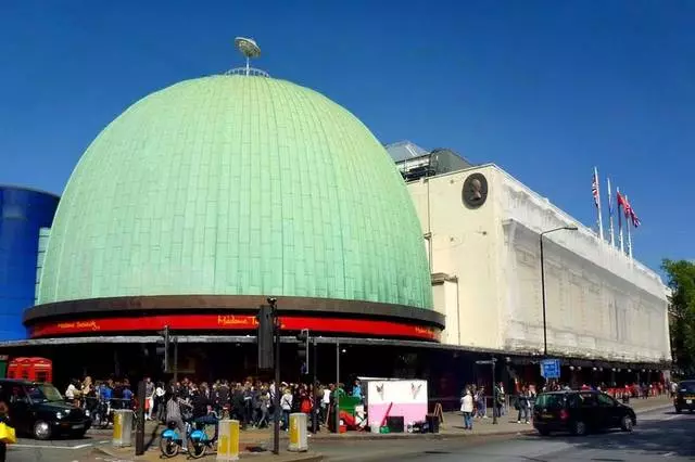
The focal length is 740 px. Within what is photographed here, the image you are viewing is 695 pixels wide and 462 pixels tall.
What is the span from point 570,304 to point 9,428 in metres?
55.5

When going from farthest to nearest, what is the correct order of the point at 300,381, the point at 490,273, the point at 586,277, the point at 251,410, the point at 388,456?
1. the point at 586,277
2. the point at 490,273
3. the point at 300,381
4. the point at 251,410
5. the point at 388,456

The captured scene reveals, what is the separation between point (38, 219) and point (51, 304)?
112 ft

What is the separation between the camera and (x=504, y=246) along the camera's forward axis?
51188mm

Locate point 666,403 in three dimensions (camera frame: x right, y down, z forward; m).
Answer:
(23.85, 12.96, 55.69)

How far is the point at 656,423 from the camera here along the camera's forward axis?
32.2 meters

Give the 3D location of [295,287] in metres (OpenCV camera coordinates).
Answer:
(-2.44, 2.69, 35.16)

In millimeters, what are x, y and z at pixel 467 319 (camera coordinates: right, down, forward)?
(8278, 6105, 51344)

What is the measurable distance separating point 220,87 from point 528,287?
2654cm

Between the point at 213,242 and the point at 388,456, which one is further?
the point at 213,242

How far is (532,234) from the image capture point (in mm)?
55312

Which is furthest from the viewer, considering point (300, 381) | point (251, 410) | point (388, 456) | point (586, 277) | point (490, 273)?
point (586, 277)

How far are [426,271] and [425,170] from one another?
21.7 meters

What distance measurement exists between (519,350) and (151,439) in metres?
32.5

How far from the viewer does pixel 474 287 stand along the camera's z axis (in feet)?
168

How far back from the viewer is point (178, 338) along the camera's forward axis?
31.4 meters

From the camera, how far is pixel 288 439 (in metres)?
23.8

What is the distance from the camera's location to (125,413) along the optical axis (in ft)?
68.2

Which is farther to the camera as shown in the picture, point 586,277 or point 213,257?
point 586,277

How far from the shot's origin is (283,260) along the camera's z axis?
3550cm

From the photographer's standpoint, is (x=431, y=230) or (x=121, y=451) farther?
(x=431, y=230)

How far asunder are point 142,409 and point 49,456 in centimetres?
263

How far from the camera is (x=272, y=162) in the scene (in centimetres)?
3762
